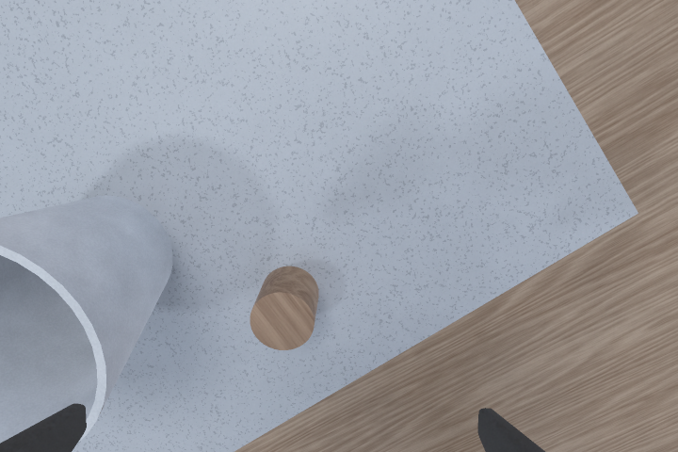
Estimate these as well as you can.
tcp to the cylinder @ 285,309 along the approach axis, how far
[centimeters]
Counting only the direction the gripper points, the cylinder @ 285,309 is ahead of the jaw tips by 9.5 centimeters.

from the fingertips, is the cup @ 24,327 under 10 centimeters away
No.

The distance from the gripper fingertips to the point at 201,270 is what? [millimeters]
The point at 201,270 sits 137 millimeters from the gripper's fingertips.

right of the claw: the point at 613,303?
Yes.

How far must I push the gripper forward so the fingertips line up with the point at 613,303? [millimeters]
For the fingertips to be even with the point at 613,303, the arm must advance 119 millimeters.

